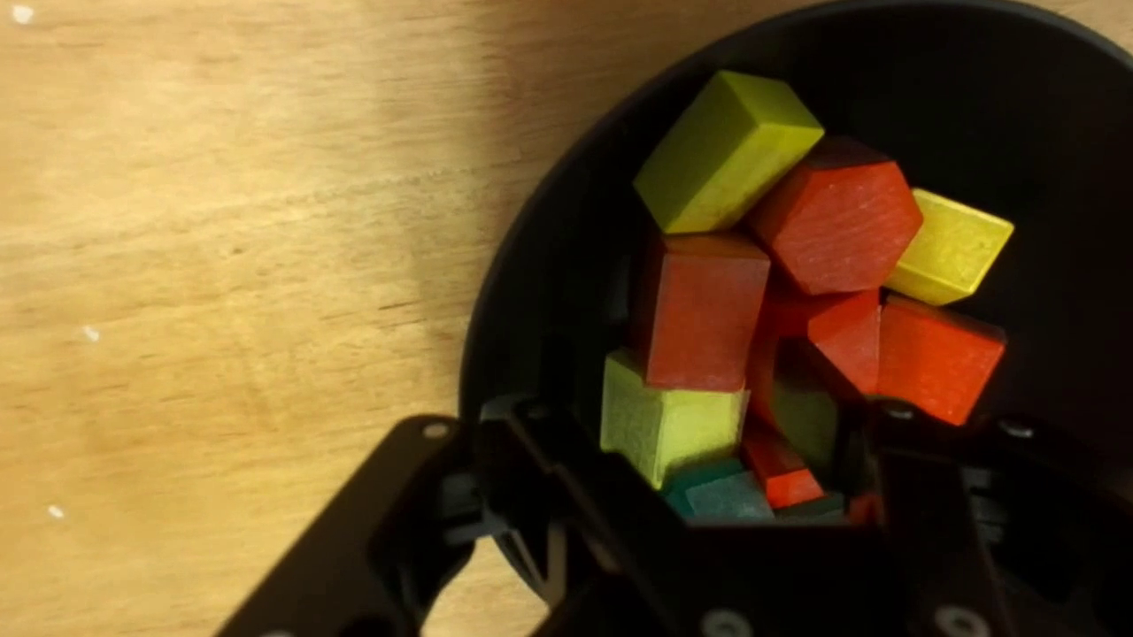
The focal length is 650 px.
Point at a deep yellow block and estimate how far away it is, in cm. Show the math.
Location: (670, 427)
Edge pixels: (602, 406), (733, 451)
Span in pixels = sqrt((733 - 602)^2 + (451 - 406)^2) = 139 px
Real span: about 4.0 cm
Distance from the camera = focal length * real span / span in pixels = 650 * 4.0 / 139 = 18.7 cm
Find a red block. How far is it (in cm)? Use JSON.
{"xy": [836, 219], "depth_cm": 16.1}
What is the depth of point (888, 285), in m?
0.189
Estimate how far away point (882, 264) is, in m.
0.168
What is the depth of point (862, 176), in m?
0.157
